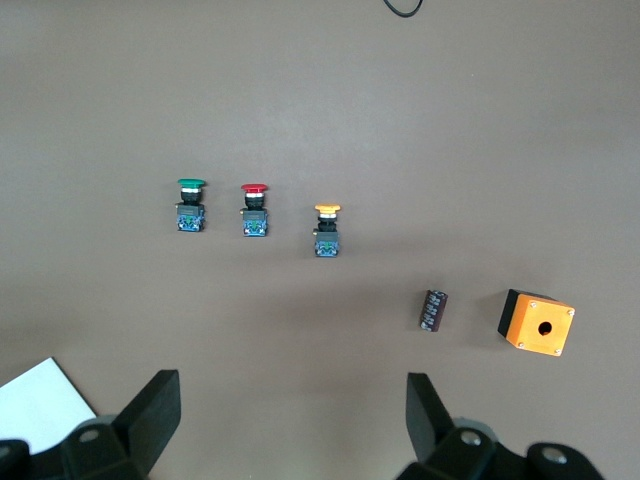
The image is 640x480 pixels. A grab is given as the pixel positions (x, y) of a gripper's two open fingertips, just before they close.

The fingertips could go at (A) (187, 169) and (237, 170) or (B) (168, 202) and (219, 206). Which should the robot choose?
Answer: B

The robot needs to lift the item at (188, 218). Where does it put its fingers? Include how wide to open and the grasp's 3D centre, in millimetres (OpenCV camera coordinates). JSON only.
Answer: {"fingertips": [[170, 206], [216, 205]], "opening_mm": 73, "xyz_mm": [-200, -55, 599]}

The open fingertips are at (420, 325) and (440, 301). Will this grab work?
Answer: No

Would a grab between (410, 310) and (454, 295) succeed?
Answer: Yes

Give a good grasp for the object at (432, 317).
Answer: [[411, 302], [451, 315]]

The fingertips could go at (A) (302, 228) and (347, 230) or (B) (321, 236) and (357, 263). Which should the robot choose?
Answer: A

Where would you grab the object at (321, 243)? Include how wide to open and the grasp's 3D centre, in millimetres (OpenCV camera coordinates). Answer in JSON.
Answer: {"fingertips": [[306, 229], [344, 231]], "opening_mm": 59, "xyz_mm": [4, -18, 606]}

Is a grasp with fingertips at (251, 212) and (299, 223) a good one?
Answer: No

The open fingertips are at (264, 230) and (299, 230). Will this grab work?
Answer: No

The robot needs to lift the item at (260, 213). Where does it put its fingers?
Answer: [[238, 210], [273, 210]]

